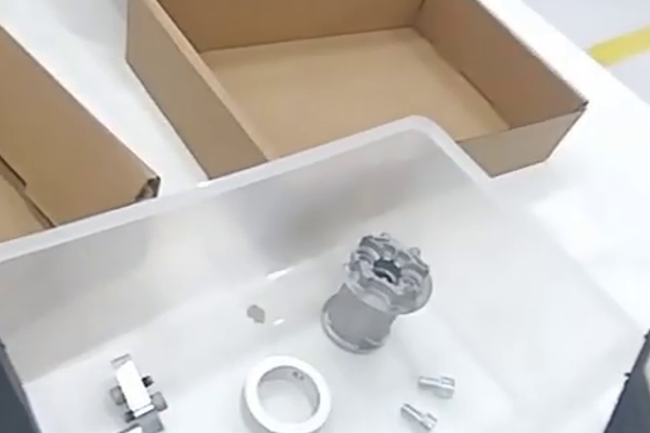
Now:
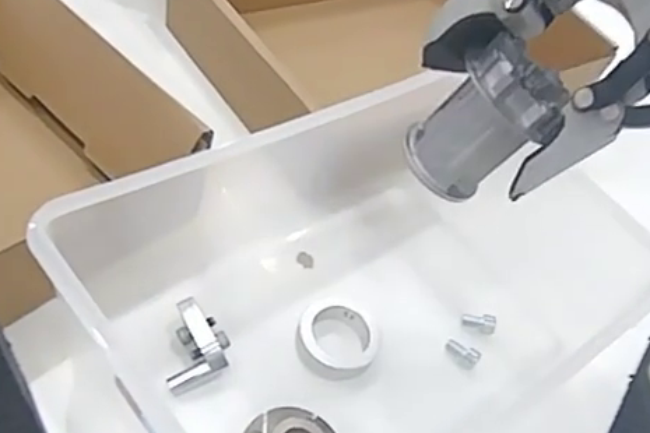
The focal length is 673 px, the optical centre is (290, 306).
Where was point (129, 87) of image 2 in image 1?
[75, 127]
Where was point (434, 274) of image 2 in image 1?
[391, 332]
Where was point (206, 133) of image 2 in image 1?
[152, 179]
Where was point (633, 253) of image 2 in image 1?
[596, 322]
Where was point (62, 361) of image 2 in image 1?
out of view
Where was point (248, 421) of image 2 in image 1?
out of view
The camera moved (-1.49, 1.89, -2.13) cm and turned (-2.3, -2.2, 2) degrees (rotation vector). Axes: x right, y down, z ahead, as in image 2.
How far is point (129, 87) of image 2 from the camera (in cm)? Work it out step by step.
Match in image 1: (75, 127)
Lens distortion: small
Corrected for the turn = (75, 127) rotated by (2.3, 2.2, -2) degrees = (94, 107)
Disparity in x = 94 - 129 = -35 px
Pixels from centre = 94 - 290 = -196 px
Depth = (focal length * move right - pixels from centre * move ahead) / disparity = (673 * (-1.49) - (-196) * (-2.13)) / (-35) = (-1002.77 - 417.48) / (-35) = -1420.25 / (-35) = 40.6 cm
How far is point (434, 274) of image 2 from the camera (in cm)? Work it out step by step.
Match in image 1: (391, 332)
Lens distortion: small
Corrected for the turn = (391, 332) rotated by (2.3, 2.2, -2) degrees = (418, 301)
Disparity in y = 301 - 274 = 27 px
Pixels from centre = 301 - 306 = -5 px
Depth = (focal length * move down - pixels from centre * move ahead) / disparity = (673 * 1.89 - (-5) * (-2.13)) / 27 = (1271.97 - 10.65) / 27 = 1261.32 / 27 = 46.7 cm
